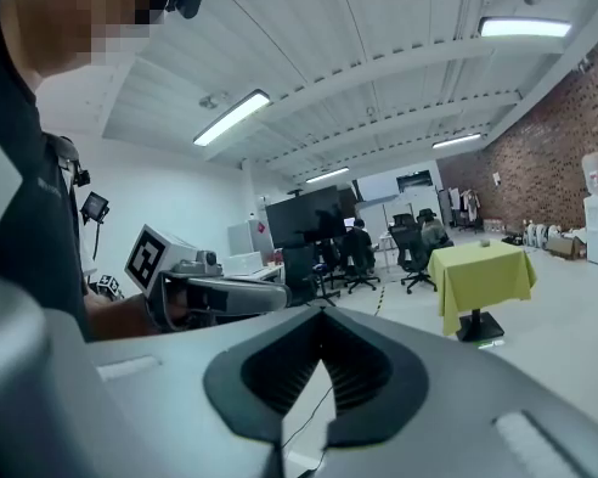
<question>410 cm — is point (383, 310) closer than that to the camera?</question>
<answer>Yep</answer>
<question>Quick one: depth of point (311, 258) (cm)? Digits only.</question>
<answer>238.2</answer>
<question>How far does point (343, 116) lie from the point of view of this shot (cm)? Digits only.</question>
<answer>254.5</answer>
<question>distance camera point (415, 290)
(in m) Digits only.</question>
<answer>2.347</answer>
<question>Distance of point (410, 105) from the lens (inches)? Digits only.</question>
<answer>87.5</answer>
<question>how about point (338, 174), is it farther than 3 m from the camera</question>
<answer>Yep</answer>
